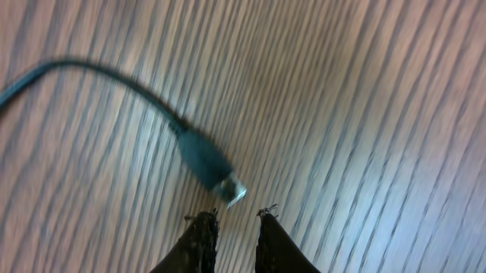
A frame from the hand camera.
<question>Please estimate the fingertips' distance from the small plug. (in centimeters) Say it as you would aloud.</question>
<answer>Four centimetres</answer>
